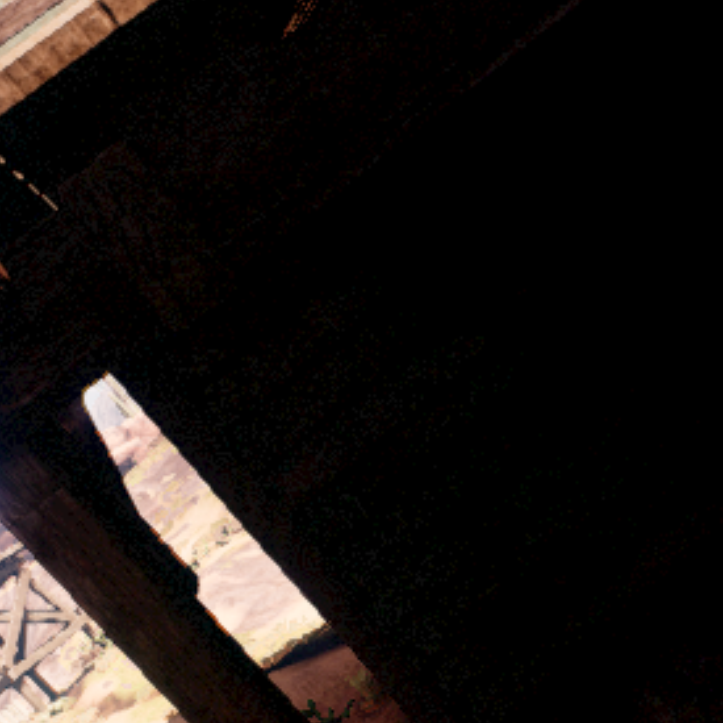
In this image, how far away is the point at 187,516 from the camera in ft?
102

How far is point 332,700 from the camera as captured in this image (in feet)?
38.4

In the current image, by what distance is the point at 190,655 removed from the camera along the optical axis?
5.22ft

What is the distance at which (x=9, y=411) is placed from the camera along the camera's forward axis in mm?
1425

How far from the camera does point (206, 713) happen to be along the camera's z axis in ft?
5.18

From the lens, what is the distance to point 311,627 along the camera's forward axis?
15419 mm

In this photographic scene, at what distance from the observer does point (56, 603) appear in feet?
68.5

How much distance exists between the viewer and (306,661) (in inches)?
551
